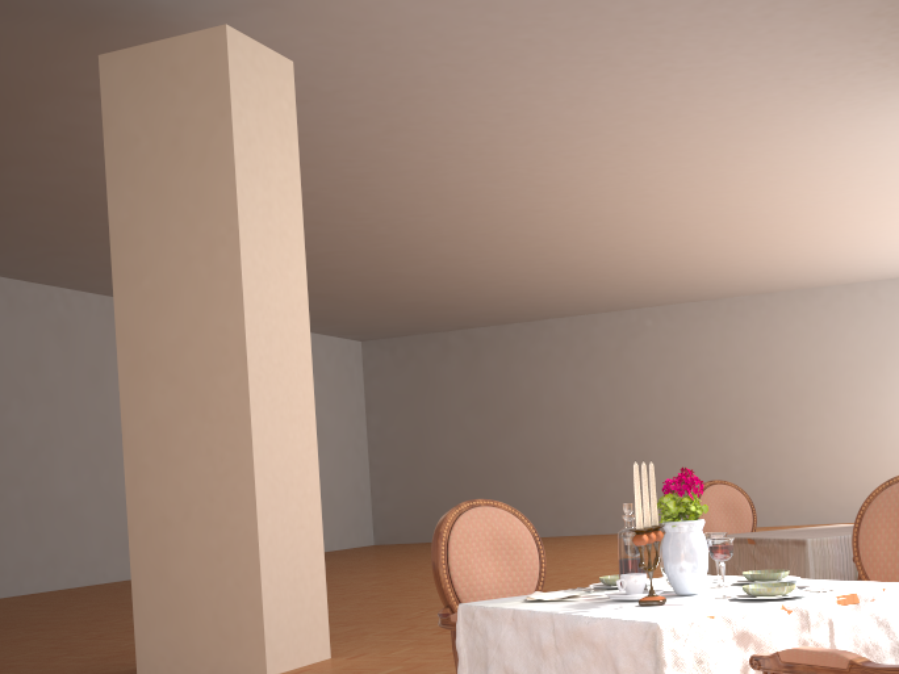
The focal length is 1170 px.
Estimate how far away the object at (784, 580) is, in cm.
294.8
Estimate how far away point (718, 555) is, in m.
2.841
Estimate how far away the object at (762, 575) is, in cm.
294.7
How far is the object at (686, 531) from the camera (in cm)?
276.8
